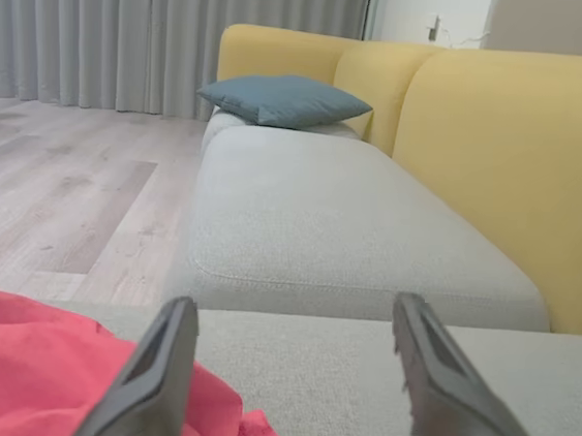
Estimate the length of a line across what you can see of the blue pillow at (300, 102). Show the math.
Real span ≈ 55.8 cm
Edges: (211, 102), (364, 102)
Apparent span = 364 - 211 = 153 px
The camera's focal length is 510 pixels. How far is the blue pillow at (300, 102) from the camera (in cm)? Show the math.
Distance = focal length × real span / apparent span = 510 × 55.8 / 153 = 186.0 cm
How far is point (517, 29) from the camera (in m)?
1.598
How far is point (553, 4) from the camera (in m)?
1.405
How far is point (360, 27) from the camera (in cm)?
354.3
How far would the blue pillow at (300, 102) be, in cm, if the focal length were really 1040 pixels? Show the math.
Distance = focal length × real span / apparent span = 1040 × 55.8 / 153 = 379.3 cm
